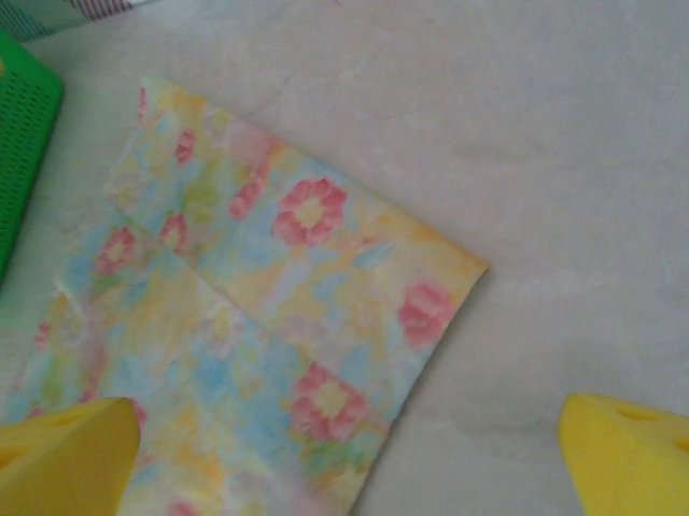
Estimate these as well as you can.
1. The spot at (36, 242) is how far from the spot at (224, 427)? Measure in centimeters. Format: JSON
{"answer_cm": 34.2}
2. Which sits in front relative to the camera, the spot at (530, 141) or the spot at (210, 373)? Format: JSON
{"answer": "spot at (530, 141)"}
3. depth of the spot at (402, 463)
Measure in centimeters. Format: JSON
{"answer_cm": 23.0}
